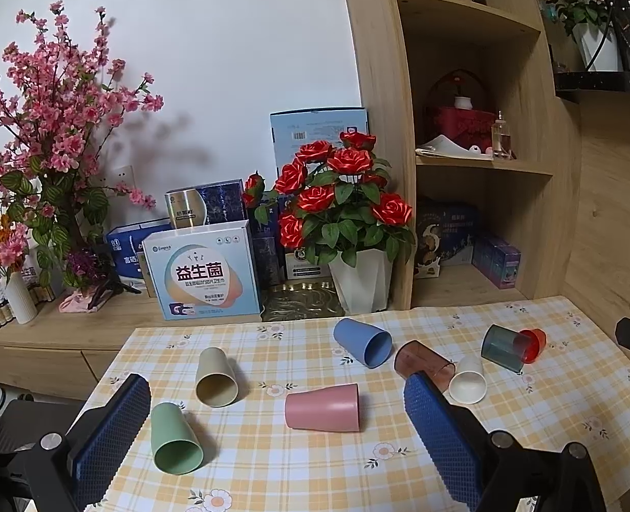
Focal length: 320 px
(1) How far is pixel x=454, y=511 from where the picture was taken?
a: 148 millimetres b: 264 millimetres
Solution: b: 264 millimetres
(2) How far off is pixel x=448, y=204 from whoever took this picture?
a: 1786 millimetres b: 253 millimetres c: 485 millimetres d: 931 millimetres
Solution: d: 931 millimetres
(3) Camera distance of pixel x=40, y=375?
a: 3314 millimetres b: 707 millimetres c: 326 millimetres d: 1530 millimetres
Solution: b: 707 millimetres
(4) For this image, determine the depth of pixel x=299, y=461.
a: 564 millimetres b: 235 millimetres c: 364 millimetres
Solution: c: 364 millimetres
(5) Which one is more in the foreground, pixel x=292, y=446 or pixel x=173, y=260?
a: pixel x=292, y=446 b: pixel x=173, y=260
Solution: a: pixel x=292, y=446
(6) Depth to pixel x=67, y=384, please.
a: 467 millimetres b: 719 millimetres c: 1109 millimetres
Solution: b: 719 millimetres
